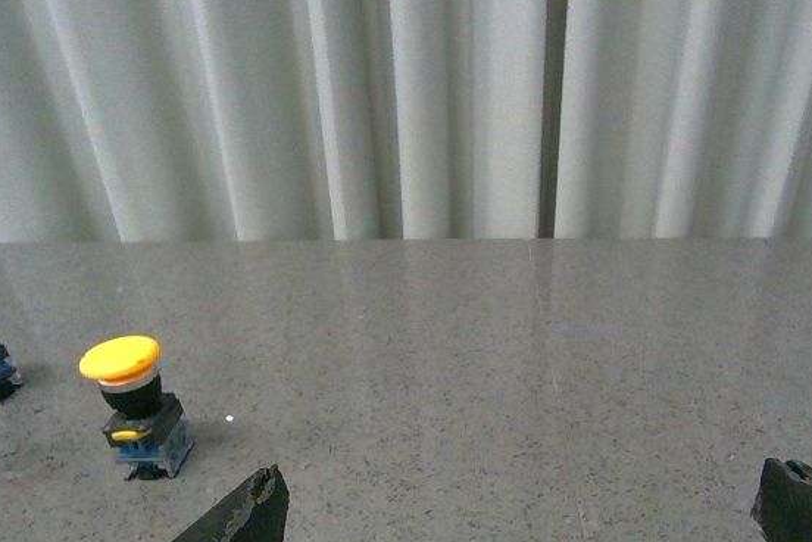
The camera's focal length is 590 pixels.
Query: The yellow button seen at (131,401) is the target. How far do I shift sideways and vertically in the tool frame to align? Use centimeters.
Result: You'd move 18.7 cm to the left and 11.4 cm down.
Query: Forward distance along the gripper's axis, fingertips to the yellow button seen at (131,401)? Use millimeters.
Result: It's 185 mm.
